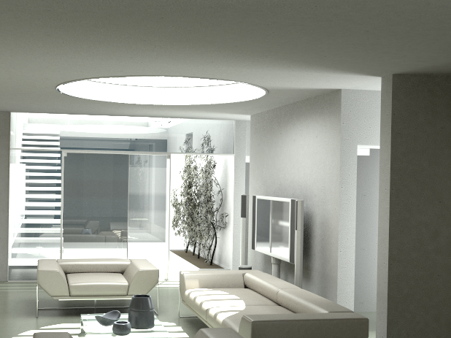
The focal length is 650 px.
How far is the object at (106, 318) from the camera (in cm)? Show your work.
Opposite edges: (96, 320), (120, 313)
Actual size ~ 25.1 cm
Size in pixels = sqrt((120 - 96)**2 + (320 - 313)**2) = 25 px
Distance from the camera = focal length * actual size / size in pixels = 650 * 25.1 / 25 = 652.6 cm
